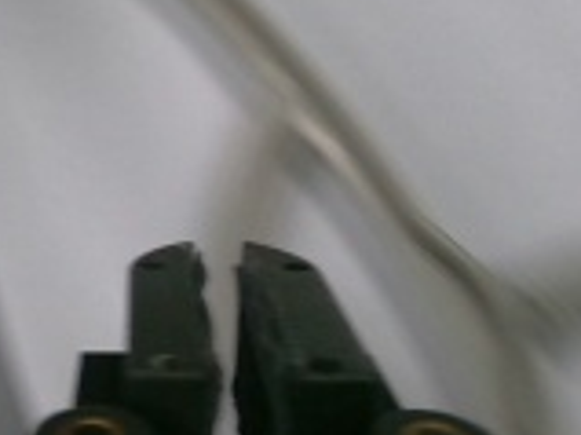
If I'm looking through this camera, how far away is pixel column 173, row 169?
0.179 m
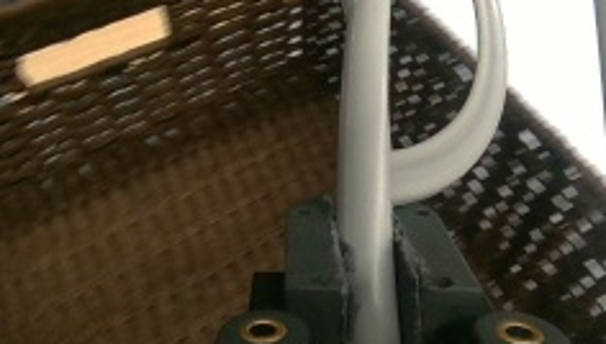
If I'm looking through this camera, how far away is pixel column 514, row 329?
0.071 m
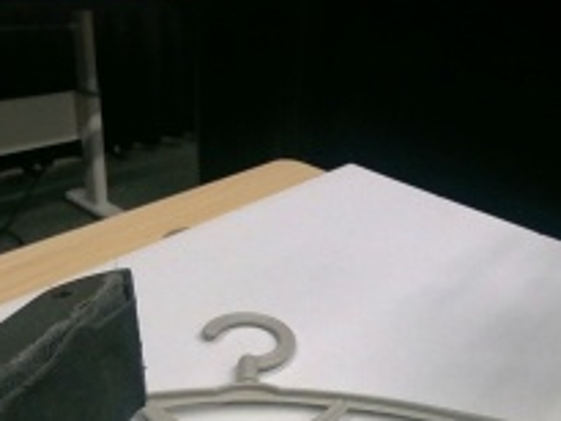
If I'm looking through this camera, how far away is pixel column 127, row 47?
2.386 m
